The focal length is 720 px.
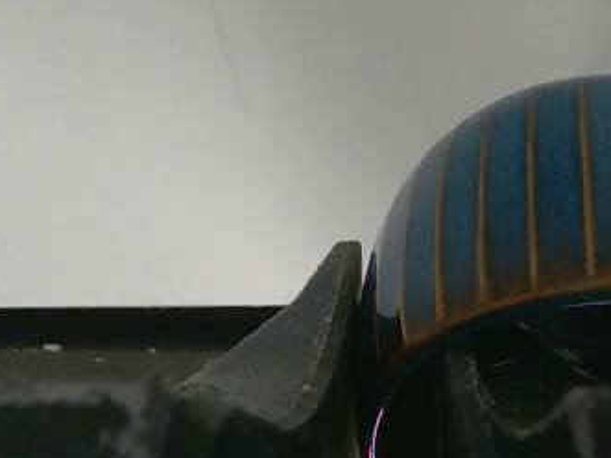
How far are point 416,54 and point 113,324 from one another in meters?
0.185

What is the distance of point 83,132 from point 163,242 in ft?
0.171

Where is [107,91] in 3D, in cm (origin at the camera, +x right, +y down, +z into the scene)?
(-5.6, -4.0, 21.4)

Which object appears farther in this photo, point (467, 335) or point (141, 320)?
point (141, 320)

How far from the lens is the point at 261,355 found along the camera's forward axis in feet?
0.297

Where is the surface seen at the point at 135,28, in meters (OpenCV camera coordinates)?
(-0.045, -0.053, 0.195)

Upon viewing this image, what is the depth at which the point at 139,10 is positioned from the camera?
191mm

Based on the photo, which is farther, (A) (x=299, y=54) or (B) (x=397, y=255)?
(A) (x=299, y=54)

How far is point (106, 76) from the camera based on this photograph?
21.0cm

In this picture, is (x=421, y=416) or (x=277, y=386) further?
(x=421, y=416)

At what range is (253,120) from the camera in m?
0.212

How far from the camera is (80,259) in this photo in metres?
0.281

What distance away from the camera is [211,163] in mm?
229

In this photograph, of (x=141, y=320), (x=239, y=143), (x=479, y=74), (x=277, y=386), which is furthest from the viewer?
(x=141, y=320)

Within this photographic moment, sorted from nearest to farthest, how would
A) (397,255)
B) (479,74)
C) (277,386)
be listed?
(277,386)
(397,255)
(479,74)

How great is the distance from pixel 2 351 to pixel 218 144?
0.178 metres

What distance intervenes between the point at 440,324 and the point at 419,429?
1.12 inches

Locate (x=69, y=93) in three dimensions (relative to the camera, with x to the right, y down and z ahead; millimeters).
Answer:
(-68, -40, 218)

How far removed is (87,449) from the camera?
3.5cm

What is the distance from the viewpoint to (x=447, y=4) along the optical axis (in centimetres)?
17.1

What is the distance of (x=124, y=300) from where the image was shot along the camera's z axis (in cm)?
29.7

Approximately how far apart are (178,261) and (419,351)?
7.41 inches

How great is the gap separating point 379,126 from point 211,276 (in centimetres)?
10.1
